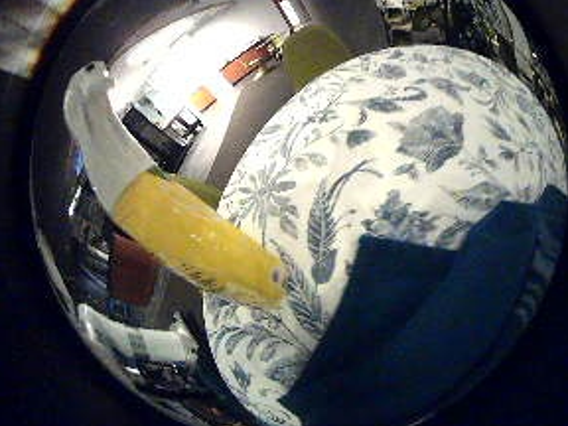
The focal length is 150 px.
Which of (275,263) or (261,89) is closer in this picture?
(275,263)

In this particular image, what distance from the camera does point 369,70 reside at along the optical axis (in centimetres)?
18.1

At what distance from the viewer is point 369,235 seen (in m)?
0.12

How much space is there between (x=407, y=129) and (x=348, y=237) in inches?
5.97

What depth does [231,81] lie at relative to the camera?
11.664 ft

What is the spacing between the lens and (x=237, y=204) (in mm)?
235

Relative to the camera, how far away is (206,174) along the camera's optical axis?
6.731ft

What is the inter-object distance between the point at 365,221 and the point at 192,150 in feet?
12.65

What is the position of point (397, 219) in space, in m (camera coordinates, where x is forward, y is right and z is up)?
(0.115, 0.103, -0.011)

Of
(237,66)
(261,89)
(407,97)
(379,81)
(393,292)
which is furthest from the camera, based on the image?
(237,66)

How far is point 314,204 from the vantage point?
166 mm

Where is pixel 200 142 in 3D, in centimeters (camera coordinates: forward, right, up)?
(288.8, -194.6, 147.6)

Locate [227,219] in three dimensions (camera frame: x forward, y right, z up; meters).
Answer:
(0.235, -0.090, -0.013)

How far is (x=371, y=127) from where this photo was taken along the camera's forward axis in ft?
0.49

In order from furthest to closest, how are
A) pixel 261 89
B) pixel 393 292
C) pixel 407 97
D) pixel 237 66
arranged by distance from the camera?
pixel 237 66 → pixel 261 89 → pixel 407 97 → pixel 393 292

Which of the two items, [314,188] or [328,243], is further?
[314,188]

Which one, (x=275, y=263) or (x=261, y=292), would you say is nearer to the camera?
(x=261, y=292)

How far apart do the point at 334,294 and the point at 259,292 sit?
6.6cm

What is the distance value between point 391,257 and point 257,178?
20.4 cm

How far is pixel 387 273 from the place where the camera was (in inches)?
4.12

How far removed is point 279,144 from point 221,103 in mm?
4888

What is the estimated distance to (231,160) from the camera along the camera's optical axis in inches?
71.09

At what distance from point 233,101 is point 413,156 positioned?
4201 millimetres
